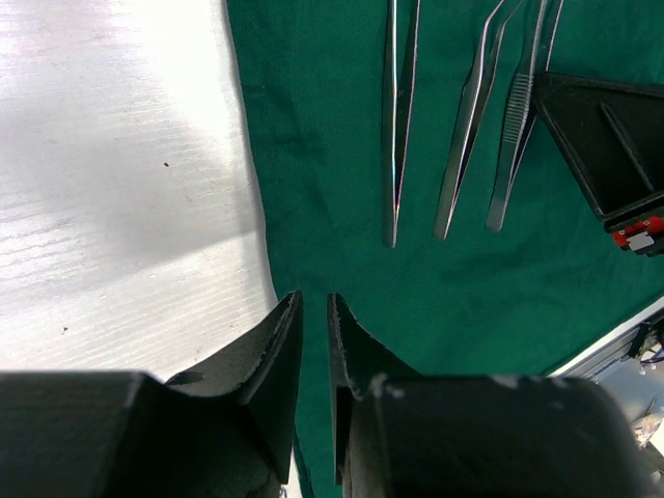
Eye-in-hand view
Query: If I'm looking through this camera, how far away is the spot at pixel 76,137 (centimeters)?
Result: 12.7cm
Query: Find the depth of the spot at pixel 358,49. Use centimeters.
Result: 15.8cm
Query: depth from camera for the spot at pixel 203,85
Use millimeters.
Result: 139mm
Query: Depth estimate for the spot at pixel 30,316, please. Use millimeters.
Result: 145mm
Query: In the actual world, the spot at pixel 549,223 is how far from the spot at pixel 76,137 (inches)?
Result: 11.0in
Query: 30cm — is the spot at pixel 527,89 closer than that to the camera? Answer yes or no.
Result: Yes
